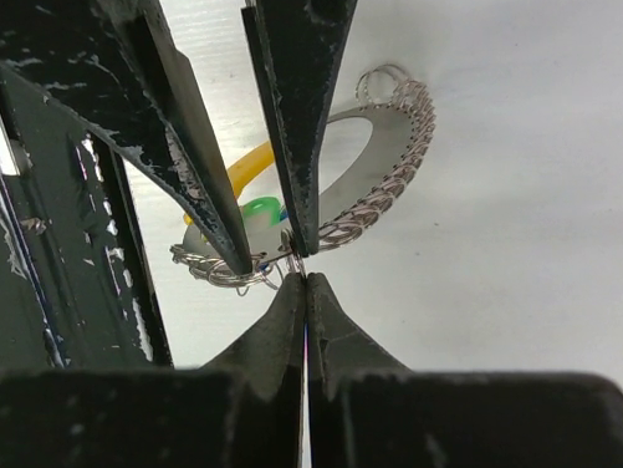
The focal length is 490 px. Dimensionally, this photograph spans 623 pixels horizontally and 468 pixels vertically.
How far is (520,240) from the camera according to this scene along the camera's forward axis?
274 millimetres

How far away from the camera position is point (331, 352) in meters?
0.085

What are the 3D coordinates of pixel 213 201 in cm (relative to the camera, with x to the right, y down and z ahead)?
(-2.1, -0.7, 10.6)

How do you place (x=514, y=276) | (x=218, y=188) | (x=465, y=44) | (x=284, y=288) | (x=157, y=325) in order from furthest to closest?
(x=157, y=325)
(x=514, y=276)
(x=465, y=44)
(x=284, y=288)
(x=218, y=188)

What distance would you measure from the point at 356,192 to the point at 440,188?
0.117 metres

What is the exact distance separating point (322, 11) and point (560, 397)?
61mm

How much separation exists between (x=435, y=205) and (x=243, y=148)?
0.362ft

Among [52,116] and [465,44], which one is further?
[52,116]

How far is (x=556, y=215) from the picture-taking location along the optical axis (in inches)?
10.52

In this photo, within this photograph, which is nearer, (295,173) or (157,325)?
(295,173)

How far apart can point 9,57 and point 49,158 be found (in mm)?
231

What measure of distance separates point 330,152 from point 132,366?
0.193 m

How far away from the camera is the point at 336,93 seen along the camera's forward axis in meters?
0.248

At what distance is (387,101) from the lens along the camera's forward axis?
0.247 m

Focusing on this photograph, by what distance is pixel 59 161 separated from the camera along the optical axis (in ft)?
0.881

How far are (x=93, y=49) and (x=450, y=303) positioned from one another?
26.2 cm

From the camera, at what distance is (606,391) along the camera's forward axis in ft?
0.110

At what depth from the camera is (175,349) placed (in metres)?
0.318

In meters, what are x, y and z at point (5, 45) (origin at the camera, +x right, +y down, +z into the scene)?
(-0.040, -0.025, 0.063)

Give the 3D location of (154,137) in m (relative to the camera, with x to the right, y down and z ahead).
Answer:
(-0.028, -0.017, 0.087)

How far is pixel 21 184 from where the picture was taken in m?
0.275

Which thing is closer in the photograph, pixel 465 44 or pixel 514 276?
pixel 465 44

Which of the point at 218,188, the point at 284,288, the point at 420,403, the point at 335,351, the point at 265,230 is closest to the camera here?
the point at 420,403
